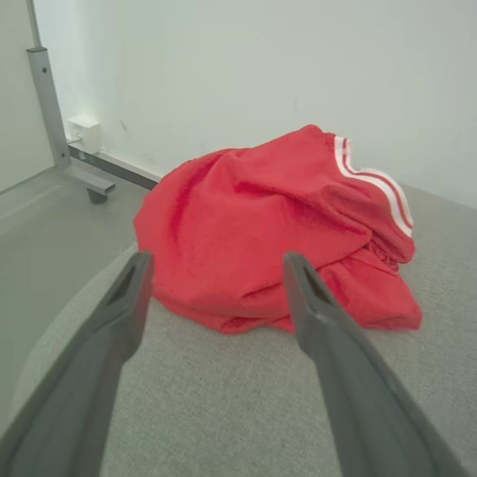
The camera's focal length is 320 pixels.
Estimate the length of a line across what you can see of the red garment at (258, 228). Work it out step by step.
Actual span ≈ 23.8 cm
Edges: (136, 231), (412, 226)
Span in the image = √((412 − 136)² + (231 − 226)²) = 276 px
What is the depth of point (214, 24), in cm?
64.1
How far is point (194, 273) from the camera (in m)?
0.231
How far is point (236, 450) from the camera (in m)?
0.193
